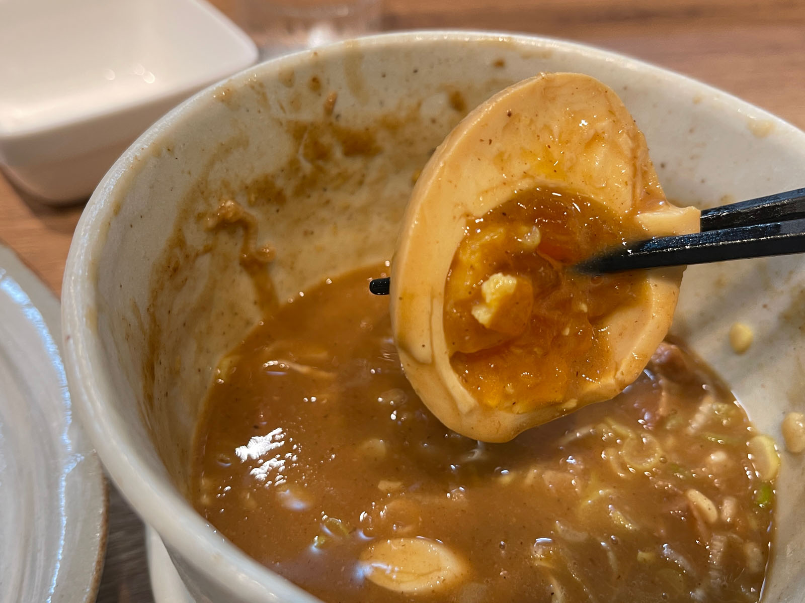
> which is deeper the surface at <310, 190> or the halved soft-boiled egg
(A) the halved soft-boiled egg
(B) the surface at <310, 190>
B
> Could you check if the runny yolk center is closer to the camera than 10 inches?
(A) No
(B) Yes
B
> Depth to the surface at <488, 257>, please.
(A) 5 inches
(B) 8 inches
A
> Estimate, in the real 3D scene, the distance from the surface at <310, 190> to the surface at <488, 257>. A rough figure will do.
2 inches.
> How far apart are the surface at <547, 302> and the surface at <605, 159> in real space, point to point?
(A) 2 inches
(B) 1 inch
B
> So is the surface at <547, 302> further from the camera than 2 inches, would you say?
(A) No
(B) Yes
B
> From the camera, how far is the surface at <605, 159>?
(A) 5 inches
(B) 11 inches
A
